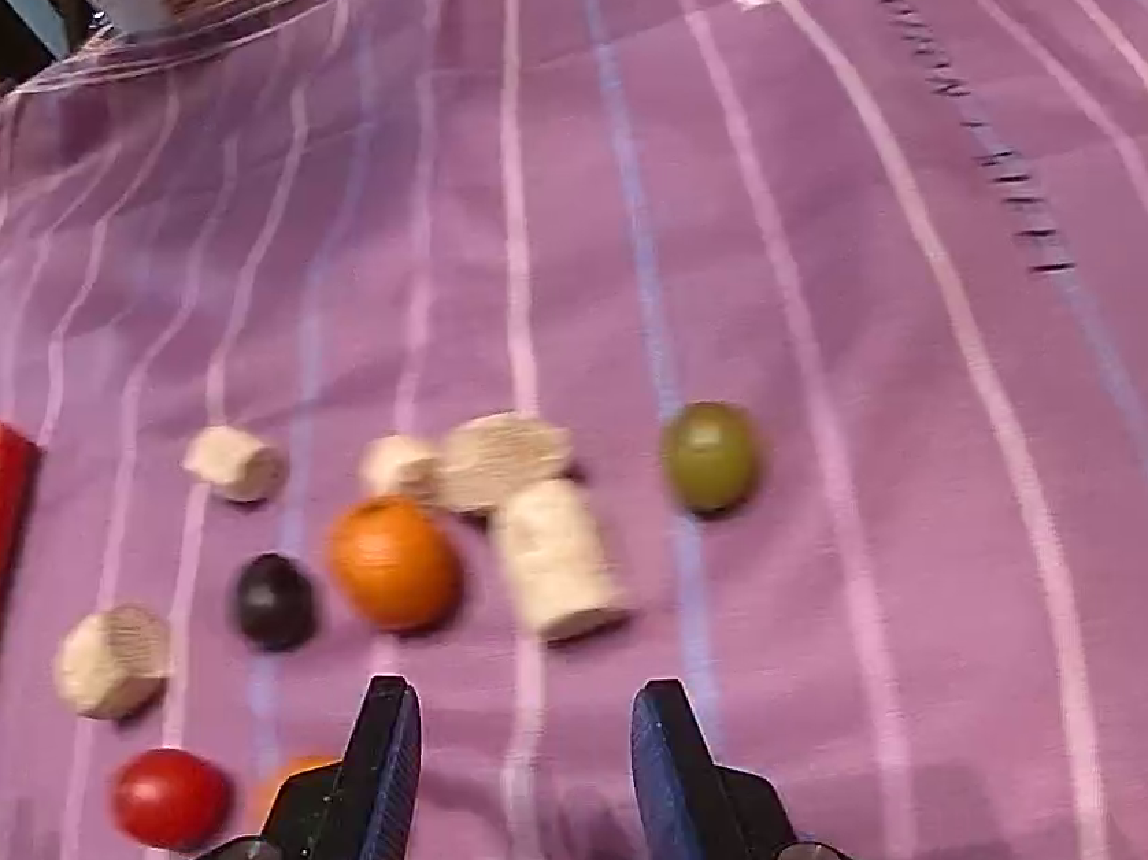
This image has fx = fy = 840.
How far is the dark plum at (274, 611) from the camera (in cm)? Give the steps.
Physical size ≈ 3.0 cm
Edge pixels: (264, 553), (282, 652)
Size in pixels = sqrt((282 - 264)^2 + (652 - 553)^2) = 101 px
Distance = focal length * physical size / size in pixels = 840 * 3.0 / 101 = 25.0 cm
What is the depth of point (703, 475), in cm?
20.7
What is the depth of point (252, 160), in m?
0.407
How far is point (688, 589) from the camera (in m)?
0.209
